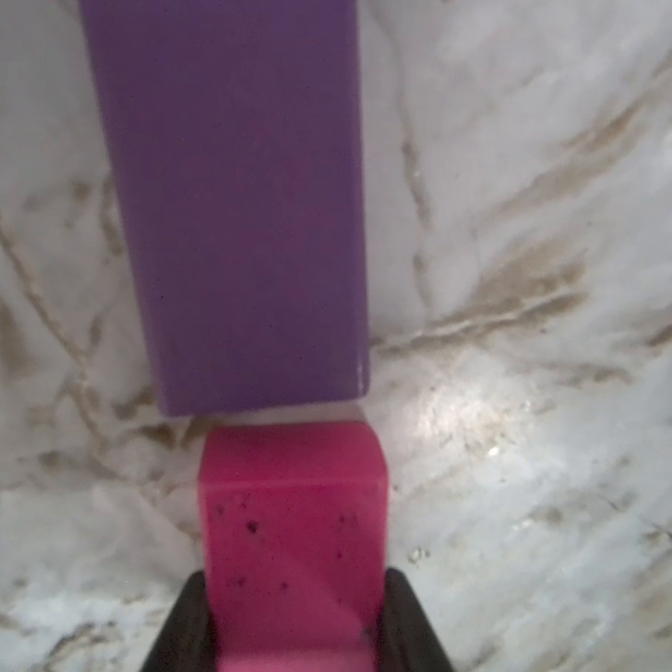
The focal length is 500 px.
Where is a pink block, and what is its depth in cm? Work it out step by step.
Location: (289, 482)
Edge pixels: (207, 582), (383, 582)
Apparent span = 383 - 207 = 176 px
True span ~ 2.8 cm
Depth = focal length * true span / apparent span = 500 * 2.8 / 176 = 8.0 cm
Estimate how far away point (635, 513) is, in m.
0.097
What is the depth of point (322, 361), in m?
0.067
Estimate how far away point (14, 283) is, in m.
0.076
